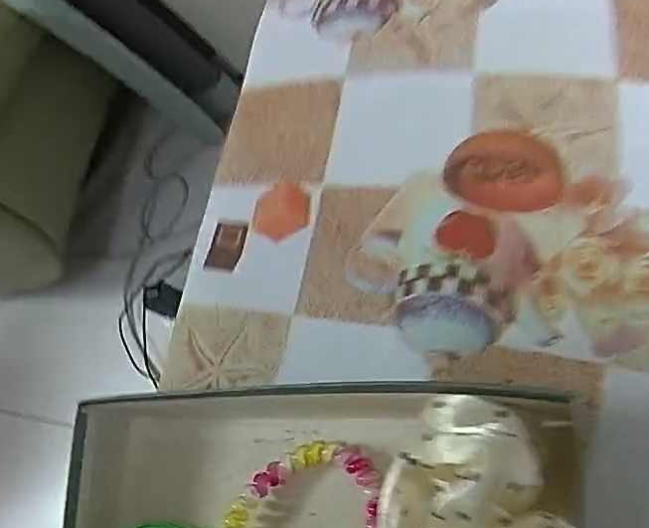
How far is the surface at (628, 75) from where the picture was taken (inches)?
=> The surface at (628, 75) appears at a camera distance of 9.5in.
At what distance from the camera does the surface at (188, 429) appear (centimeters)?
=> The range from the camera to the surface at (188, 429) is 26.4cm.
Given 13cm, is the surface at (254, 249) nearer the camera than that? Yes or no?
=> no
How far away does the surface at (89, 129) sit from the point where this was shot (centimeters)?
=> Measured from the camera, the surface at (89, 129) is 105.2cm away.
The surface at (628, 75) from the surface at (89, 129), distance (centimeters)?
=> Straight-line distance, the surface at (628, 75) to the surface at (89, 129): 99.3cm.
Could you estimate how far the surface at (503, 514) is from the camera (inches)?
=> Relative to the camera, the surface at (503, 514) sits at a depth of 5.8in.
